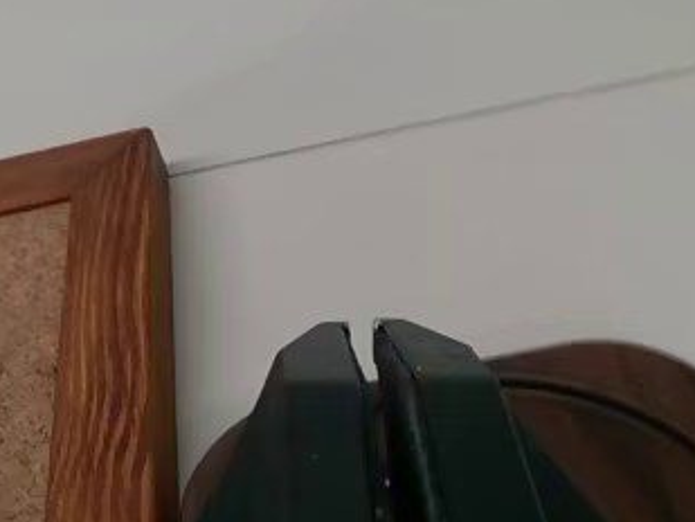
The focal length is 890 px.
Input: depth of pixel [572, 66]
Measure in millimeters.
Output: Approx. 223mm
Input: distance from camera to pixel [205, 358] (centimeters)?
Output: Approx. 16.9cm
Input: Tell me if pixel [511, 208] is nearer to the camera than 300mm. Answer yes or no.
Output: Yes
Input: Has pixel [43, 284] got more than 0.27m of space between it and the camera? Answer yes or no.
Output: No
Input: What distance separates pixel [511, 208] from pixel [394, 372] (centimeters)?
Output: Approx. 11.4cm
